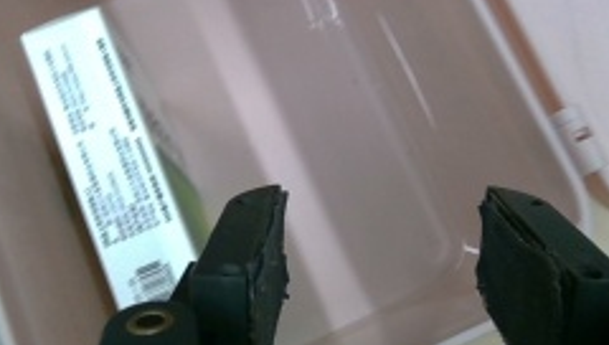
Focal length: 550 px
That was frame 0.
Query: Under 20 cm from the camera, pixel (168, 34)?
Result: no
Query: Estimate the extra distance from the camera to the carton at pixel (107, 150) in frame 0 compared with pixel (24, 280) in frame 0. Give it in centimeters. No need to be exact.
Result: 3
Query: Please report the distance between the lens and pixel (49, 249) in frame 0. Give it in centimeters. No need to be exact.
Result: 18
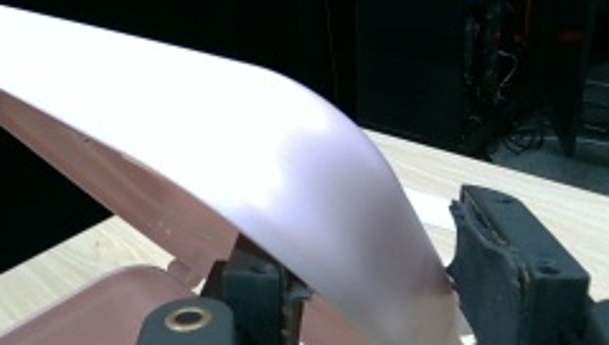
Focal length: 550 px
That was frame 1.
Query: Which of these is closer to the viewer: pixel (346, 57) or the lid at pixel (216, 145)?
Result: lid at pixel (216, 145)
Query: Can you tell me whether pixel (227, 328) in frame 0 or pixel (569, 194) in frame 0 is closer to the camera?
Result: pixel (227, 328) in frame 0
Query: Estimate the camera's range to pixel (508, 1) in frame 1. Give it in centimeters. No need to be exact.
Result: 199
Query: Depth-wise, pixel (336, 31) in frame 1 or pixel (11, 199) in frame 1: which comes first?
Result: pixel (11, 199) in frame 1
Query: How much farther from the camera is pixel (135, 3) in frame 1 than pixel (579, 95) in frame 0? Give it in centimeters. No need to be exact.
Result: 119
